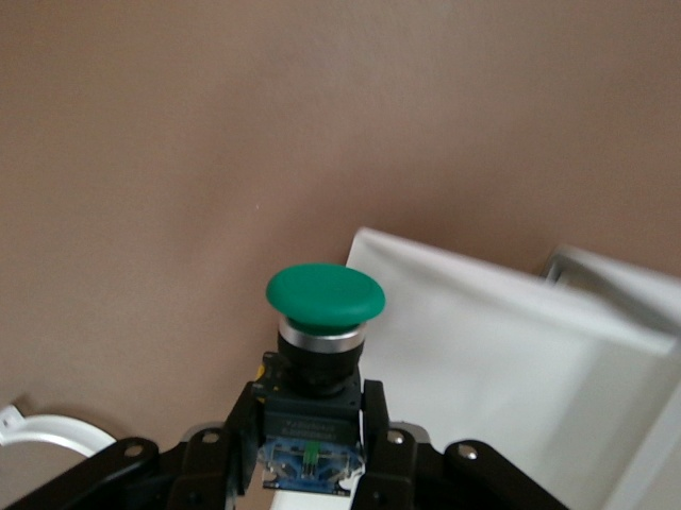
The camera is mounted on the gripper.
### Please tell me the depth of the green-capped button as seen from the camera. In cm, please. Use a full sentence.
Seen from the camera, the green-capped button lies at a depth of 13.4 cm.

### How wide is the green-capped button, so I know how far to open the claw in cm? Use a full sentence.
The green-capped button is roughly 3.8 cm across.

